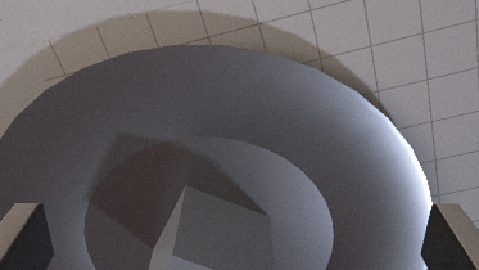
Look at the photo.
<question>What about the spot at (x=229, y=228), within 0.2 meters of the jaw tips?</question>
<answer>yes</answer>
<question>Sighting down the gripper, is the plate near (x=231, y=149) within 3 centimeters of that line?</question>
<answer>no</answer>
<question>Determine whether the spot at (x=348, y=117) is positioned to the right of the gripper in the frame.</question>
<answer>yes</answer>
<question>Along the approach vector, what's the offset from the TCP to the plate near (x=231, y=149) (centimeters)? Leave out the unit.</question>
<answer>11.9</answer>
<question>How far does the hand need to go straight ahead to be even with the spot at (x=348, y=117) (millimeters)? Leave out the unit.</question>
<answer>109</answer>
